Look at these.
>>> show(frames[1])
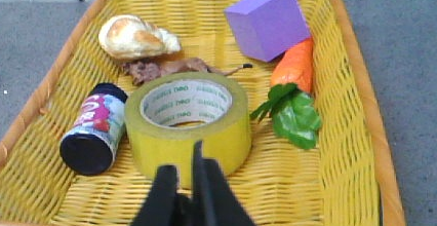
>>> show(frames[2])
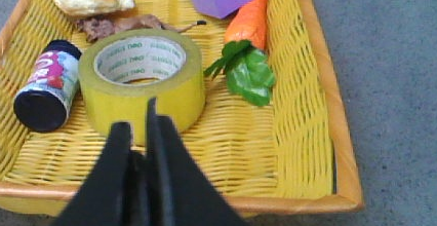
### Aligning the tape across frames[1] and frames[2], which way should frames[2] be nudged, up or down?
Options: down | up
down

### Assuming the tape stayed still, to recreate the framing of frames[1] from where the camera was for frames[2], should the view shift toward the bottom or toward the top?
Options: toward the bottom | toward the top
toward the top

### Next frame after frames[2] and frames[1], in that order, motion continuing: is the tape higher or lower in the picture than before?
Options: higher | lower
lower

